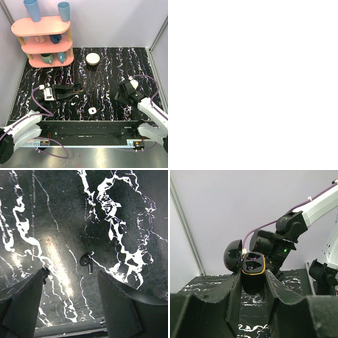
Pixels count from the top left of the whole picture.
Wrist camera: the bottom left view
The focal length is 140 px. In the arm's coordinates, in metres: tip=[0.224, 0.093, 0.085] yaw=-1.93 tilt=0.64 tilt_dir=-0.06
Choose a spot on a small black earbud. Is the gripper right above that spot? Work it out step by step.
Small black earbud: pixel (85, 262)
Where the gripper would land: (80, 254)
Gap right in the image ≈ 0.010 m
Gap up in the image ≈ -0.010 m
Image right, in the arm's axes = (cos(yaw), sin(yaw)) = (cos(-1.93), sin(-1.93)) = (-0.352, -0.936)
Image up, in the arm's axes = (-sin(yaw), cos(yaw)) = (0.936, -0.352)
Move = gap right × image right + gap up × image up = 0.010 × (-0.352, -0.936) + (-0.010) × (0.936, -0.352) = (-0.013, -0.006) m
New position = tip + move = (0.224, 0.093) + (-0.013, -0.006) = (0.211, 0.087) m
Distance to move = √((-0.013)² + (-0.006)²) = 0.014 m
Lined up (within 0.02 m)? 0.014 < 0.02, so yes
